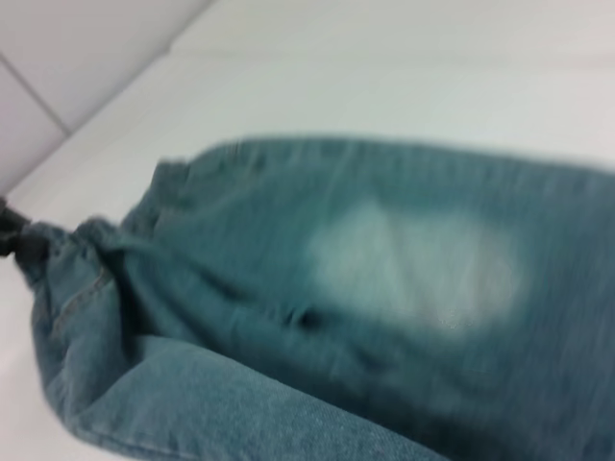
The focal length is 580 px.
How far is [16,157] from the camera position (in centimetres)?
92.0

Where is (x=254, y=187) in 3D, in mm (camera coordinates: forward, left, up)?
(568, 58, 43)

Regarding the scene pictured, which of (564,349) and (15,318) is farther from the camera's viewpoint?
(15,318)

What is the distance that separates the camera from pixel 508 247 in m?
0.38

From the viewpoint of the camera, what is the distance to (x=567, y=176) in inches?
15.89

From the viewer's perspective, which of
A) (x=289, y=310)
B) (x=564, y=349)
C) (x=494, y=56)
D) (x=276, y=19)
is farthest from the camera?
(x=276, y=19)

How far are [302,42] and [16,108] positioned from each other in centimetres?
46.0

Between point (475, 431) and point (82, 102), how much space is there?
0.86 meters

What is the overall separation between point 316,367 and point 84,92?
0.77 metres

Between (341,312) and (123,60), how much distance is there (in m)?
0.76

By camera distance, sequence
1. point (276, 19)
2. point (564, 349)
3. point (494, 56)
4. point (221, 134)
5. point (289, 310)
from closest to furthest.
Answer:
point (564, 349) < point (289, 310) < point (494, 56) < point (221, 134) < point (276, 19)

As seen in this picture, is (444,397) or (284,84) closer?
(444,397)

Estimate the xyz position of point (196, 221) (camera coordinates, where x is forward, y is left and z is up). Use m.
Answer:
(0.573, 0.115, 0.010)

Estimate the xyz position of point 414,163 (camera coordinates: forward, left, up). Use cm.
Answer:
(48.7, -8.4, 5.7)

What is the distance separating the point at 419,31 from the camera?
0.64 m

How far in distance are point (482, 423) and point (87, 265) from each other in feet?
1.16

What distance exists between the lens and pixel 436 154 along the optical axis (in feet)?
1.59

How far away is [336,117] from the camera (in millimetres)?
602

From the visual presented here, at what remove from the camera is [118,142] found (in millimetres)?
846

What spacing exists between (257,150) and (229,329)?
25.2 cm

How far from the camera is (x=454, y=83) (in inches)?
21.26

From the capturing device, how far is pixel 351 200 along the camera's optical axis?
49.1 centimetres

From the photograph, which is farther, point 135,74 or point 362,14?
point 135,74
